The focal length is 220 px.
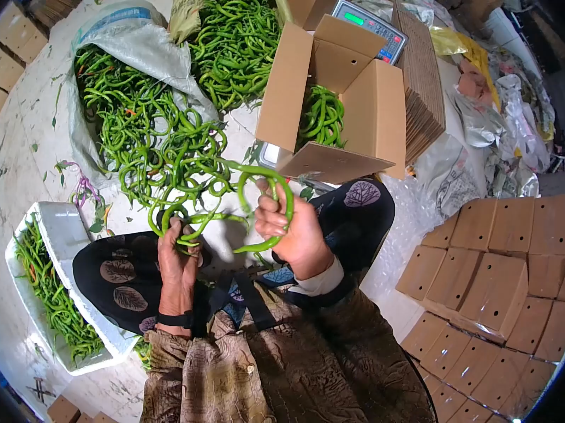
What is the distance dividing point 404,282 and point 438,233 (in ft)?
0.90

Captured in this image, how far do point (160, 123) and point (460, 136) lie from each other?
1.60 metres

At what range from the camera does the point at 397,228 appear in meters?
0.80

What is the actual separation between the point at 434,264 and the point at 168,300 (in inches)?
36.54

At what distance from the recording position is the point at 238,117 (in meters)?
0.72

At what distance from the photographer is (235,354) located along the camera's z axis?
26.5cm

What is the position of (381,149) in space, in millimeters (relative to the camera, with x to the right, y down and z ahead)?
(228, -140, 449)

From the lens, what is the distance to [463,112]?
0.95 metres

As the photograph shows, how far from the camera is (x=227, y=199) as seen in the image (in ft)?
2.34

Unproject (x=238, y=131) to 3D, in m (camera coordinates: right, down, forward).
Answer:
(-0.153, -0.281, 0.716)

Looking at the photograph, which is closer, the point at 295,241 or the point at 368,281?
the point at 295,241

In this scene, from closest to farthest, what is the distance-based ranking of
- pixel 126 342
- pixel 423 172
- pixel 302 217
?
pixel 302 217, pixel 126 342, pixel 423 172

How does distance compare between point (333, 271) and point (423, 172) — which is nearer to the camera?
point (333, 271)

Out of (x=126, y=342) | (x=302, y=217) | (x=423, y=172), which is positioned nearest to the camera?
(x=302, y=217)

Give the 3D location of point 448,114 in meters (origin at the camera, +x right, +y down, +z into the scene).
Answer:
(1.028, -0.572, 0.943)

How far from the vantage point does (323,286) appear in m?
0.30

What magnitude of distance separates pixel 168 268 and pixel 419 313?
119.3 cm

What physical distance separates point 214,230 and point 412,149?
757mm

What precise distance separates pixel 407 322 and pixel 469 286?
0.50m

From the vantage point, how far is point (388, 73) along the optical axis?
45.4cm

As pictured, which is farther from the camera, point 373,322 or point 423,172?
point 423,172

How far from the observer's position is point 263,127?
1.214 feet

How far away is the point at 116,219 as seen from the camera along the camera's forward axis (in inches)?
24.75
